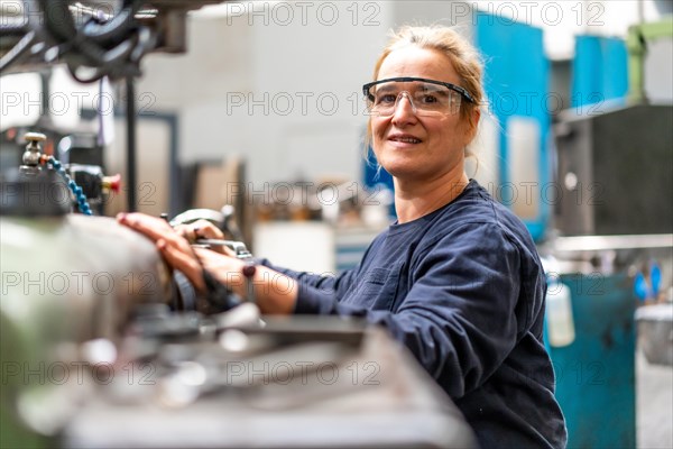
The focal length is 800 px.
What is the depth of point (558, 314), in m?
2.379
